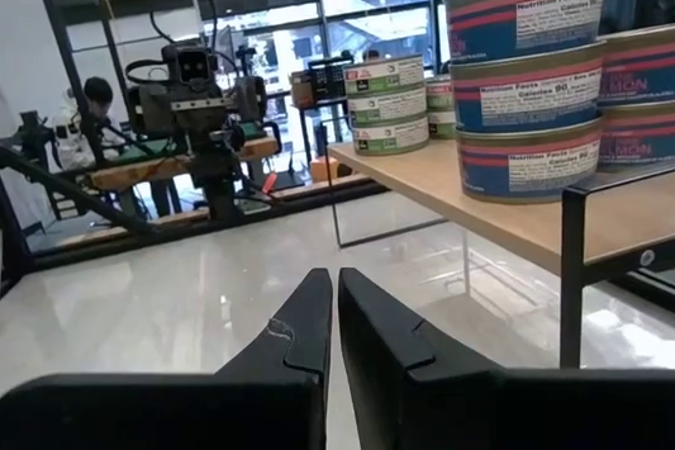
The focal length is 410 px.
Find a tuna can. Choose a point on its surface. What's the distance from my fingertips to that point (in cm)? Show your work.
Where the fingertips would meet: at (342, 293), depth: about 10.9 cm
Tuna can: at (524, 94), depth: about 23.4 cm
Forward = object depth - fingertip depth = 23.4 - 10.9 = 12.5 cm
Right of the fingertips: about 11.7 cm
Down from the fingertips: about -9.2 cm
Distance = sqrt(forward^2 + right^2 + down^2) = sqrt(12.5^2 + 11.7^2 + (-9.2)^2) = 19.4 cm
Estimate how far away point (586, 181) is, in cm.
18.0
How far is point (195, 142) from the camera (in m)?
0.691
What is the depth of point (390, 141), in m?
0.442
